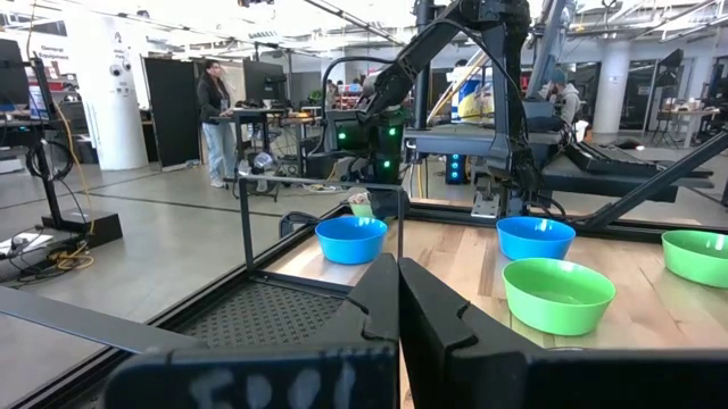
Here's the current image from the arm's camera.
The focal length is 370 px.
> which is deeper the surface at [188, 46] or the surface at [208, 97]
The surface at [188, 46], I'd say.
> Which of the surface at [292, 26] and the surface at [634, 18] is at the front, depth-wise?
Going with the surface at [634, 18].
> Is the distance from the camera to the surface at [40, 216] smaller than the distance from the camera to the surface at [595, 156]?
no
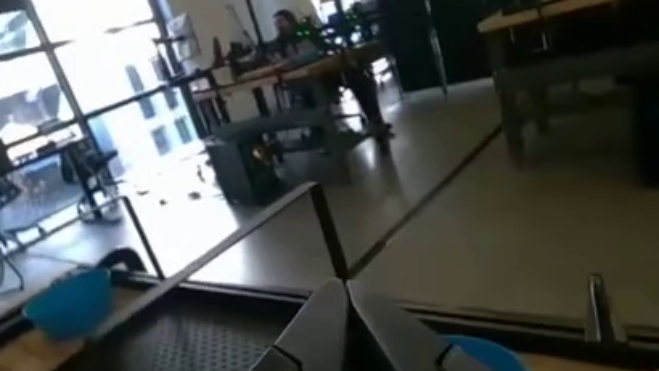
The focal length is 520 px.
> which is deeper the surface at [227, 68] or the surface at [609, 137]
The surface at [227, 68], I'd say.
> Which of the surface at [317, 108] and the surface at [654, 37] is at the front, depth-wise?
Going with the surface at [654, 37].
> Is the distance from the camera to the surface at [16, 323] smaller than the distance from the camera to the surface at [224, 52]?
yes
